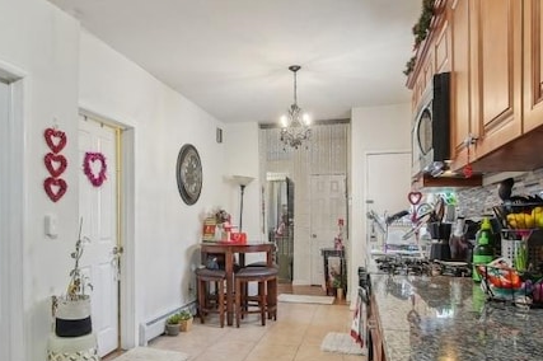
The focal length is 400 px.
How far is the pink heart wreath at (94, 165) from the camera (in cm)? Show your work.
Edges: (94, 151), (94, 187)
Real size ≈ 28.9 cm
Size in pixels = 187 − 151 = 36 px
Distance from the camera = focal length × real size ÷ size in pixels = 400 × 28.9 ÷ 36 = 321.1 cm
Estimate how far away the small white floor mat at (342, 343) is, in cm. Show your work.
Edges: (320, 344), (364, 349)
Real size ≈ 40.0 cm
Size in pixels = √((364 − 320)² + (349 − 344)²) = 44 px
Distance from the camera = focal length × real size ÷ size in pixels = 400 × 40.0 ÷ 44 = 363.6 cm
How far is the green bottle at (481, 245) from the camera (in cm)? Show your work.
Edges: (480, 222), (480, 281)
Real size ≈ 27.9 cm
Size in pixels = 281 − 222 = 59 px
Distance from the camera = focal length × real size ÷ size in pixels = 400 × 27.9 ÷ 59 = 189.2 cm
